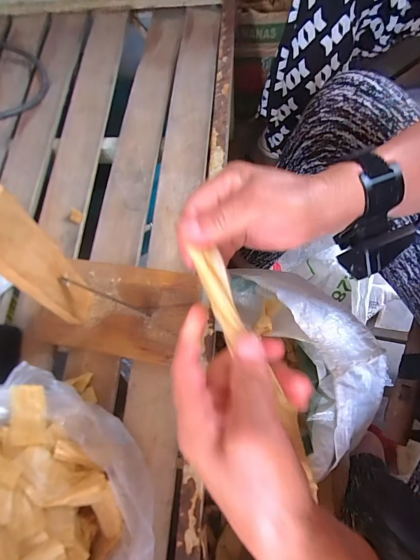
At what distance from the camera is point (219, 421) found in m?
0.16

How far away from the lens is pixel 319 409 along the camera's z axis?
0.37 metres

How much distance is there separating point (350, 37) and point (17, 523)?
2.382 feet

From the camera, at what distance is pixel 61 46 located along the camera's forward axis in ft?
1.68

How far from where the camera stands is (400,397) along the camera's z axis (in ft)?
1.29

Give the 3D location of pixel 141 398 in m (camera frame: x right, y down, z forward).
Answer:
(-0.071, 0.123, 0.301)

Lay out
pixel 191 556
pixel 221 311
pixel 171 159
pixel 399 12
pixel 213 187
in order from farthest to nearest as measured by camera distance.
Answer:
1. pixel 399 12
2. pixel 171 159
3. pixel 191 556
4. pixel 213 187
5. pixel 221 311

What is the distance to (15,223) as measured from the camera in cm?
19.6

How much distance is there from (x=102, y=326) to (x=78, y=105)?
36.0cm

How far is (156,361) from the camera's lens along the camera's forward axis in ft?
1.00

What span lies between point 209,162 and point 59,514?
0.41 metres

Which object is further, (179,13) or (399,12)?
(179,13)

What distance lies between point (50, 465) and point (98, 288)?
0.17 meters

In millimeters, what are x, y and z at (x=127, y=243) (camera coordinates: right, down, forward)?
(-101, -43, 369)

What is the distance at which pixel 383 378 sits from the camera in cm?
39.5

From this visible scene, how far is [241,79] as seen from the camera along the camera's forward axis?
760 millimetres

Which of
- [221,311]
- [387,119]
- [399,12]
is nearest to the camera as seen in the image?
[221,311]

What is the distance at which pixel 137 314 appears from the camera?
1.064 ft

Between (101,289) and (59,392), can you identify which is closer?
(59,392)

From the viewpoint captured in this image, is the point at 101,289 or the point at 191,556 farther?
the point at 101,289

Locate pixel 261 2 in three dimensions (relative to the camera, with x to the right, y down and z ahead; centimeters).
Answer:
(12.5, -67.0, 78.6)

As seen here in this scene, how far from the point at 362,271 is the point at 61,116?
47.5 centimetres

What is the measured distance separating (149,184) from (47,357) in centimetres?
24.4
